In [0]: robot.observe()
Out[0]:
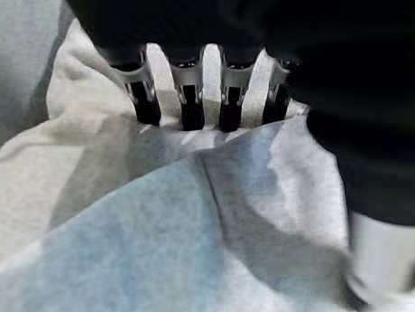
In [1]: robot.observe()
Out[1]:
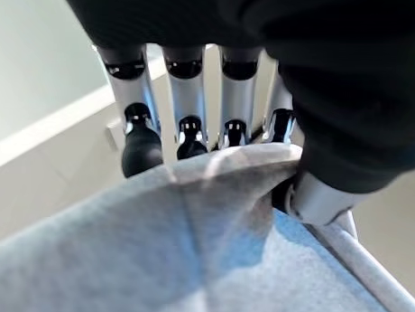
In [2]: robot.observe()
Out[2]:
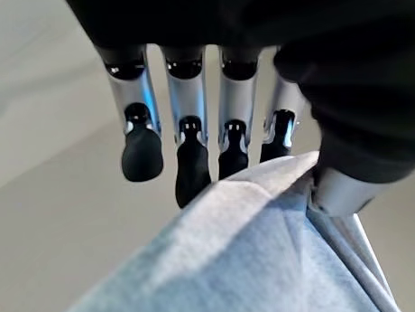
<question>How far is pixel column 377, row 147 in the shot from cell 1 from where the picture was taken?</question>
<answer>61 mm.</answer>
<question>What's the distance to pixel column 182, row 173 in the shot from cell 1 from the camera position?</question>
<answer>111 mm.</answer>
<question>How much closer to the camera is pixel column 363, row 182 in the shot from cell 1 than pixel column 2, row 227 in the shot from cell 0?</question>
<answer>33 mm.</answer>
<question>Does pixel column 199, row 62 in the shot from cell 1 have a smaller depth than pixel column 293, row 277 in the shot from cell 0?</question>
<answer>No.</answer>
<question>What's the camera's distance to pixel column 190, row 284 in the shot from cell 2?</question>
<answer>77 mm.</answer>
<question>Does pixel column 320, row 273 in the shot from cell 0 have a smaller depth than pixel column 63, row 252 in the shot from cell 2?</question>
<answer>Yes.</answer>
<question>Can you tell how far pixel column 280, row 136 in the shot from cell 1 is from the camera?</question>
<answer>139 mm.</answer>
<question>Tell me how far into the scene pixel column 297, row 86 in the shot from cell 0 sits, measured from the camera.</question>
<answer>62 mm.</answer>
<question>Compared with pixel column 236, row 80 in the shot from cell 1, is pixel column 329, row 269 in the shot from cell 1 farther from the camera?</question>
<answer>No.</answer>
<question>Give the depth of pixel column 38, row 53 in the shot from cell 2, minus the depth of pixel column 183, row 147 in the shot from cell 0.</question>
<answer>338 mm.</answer>
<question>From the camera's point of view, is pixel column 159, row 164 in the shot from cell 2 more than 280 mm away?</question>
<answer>No.</answer>
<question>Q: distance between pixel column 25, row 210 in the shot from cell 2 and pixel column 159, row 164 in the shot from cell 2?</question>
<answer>507 mm.</answer>
